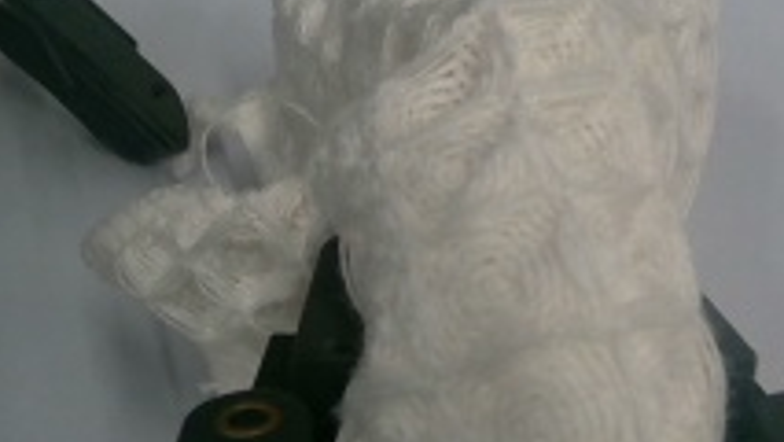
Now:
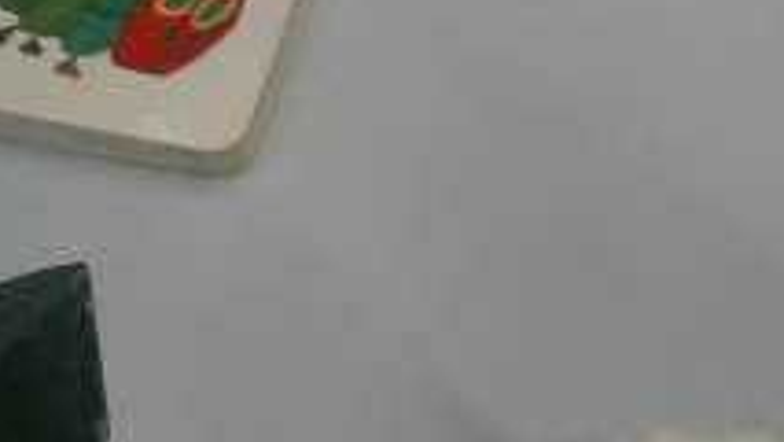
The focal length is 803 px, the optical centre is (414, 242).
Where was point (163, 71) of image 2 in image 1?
out of view
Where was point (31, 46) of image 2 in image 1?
out of view
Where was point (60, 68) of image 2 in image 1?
out of view
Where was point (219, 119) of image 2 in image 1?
out of view
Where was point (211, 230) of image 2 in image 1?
out of view
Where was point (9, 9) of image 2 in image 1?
out of view
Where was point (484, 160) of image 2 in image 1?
out of view
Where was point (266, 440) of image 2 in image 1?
out of view
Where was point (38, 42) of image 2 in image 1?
out of view
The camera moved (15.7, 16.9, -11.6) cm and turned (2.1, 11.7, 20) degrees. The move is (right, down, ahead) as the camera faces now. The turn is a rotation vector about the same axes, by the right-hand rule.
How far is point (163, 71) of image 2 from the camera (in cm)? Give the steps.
In image 1: out of view, so can't triangulate
Depth by eye ≈ 19.3 cm
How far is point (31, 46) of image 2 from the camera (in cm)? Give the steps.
In image 1: out of view, so can't triangulate
Depth by eye ≈ 19.5 cm
